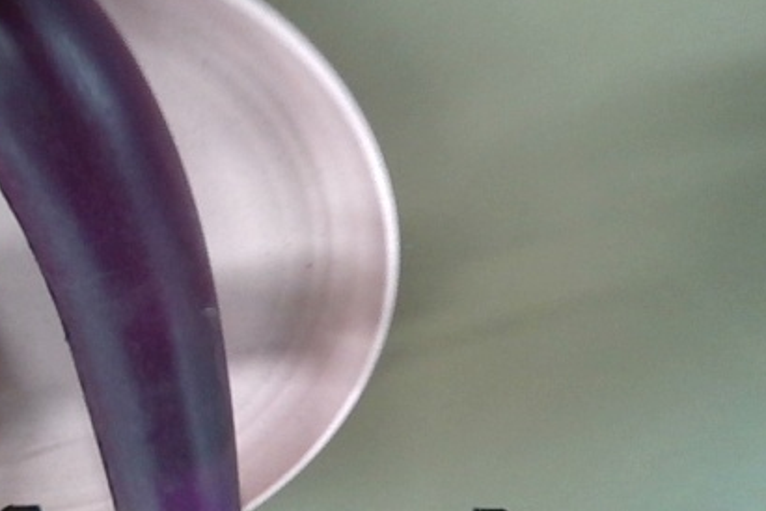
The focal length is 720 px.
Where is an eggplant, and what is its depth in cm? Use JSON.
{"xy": [53, 94], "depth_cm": 13.0}
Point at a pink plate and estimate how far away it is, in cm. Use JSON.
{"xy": [273, 135], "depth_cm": 20.5}
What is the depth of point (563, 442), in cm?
32.6
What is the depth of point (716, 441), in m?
0.361
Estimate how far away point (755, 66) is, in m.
0.262
